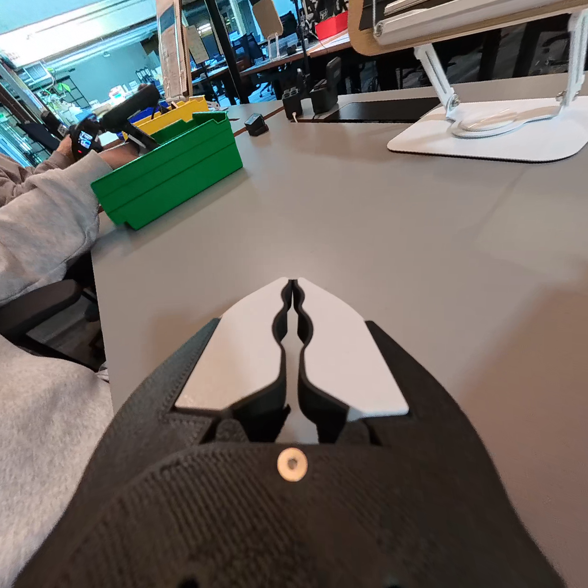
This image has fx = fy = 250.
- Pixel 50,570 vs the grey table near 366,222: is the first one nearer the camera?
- yes
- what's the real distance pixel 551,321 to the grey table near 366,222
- The distance is about 18.3 cm.
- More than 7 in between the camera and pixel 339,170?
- yes
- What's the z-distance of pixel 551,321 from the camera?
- It's 16.2 cm away.
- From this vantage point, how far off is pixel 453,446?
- Depth: 5.8 cm.
